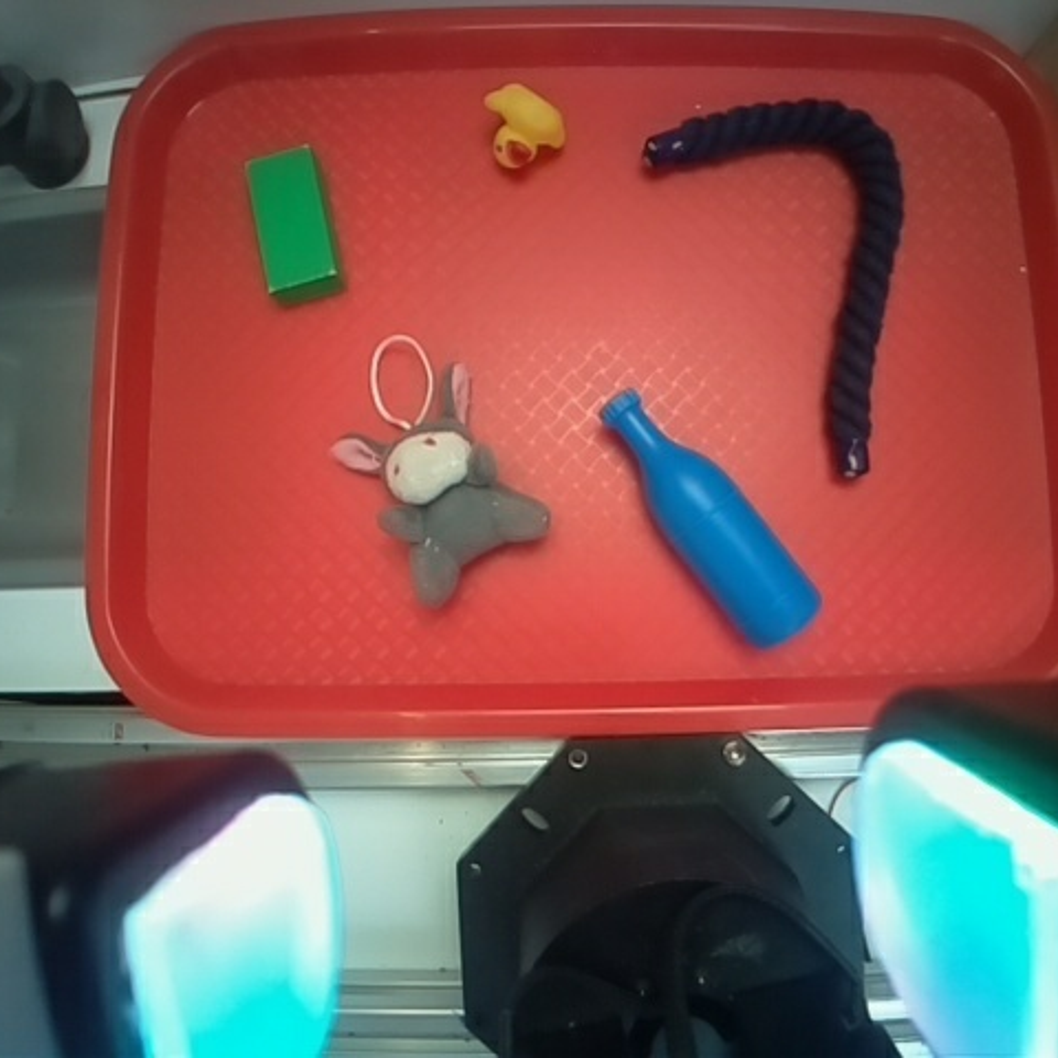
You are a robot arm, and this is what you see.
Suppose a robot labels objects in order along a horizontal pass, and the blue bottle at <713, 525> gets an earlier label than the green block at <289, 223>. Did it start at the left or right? right
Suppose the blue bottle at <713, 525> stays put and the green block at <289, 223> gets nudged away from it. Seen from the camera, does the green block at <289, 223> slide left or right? left
